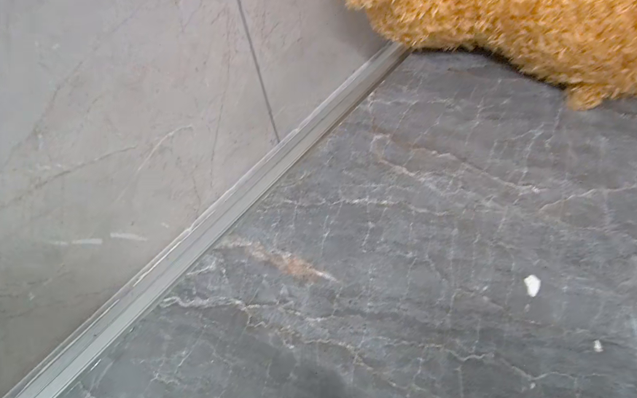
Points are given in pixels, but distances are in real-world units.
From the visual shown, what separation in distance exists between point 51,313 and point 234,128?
157mm

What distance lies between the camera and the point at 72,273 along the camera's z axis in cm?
24.3

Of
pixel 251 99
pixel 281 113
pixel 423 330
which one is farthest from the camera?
pixel 281 113

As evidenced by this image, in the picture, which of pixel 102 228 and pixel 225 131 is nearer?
pixel 102 228

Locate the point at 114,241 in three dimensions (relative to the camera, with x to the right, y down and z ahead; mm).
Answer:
(-124, 26, 257)

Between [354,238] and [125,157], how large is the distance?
142 mm

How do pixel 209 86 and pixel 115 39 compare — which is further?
pixel 209 86

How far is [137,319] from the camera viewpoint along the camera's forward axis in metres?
0.208

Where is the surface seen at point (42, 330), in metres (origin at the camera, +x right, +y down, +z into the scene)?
(-0.157, 0.071, 0.236)

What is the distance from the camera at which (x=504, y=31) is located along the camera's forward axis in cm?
24.4

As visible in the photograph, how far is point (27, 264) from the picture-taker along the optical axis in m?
0.225

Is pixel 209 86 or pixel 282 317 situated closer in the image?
pixel 282 317

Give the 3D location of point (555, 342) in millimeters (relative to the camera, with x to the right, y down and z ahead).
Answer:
(98, 55, 161)

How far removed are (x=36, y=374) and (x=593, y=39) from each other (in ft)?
1.124

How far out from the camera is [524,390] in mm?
151

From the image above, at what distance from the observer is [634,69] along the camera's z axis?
21.3 cm

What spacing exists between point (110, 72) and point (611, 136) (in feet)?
0.911

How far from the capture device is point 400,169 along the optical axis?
243 mm

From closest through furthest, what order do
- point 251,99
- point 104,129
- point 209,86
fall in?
point 104,129
point 209,86
point 251,99

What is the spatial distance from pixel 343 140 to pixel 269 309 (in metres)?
0.121

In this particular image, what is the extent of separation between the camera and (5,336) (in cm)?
22.4

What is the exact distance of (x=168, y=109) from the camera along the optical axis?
0.862 ft

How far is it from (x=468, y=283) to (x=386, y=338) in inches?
1.83
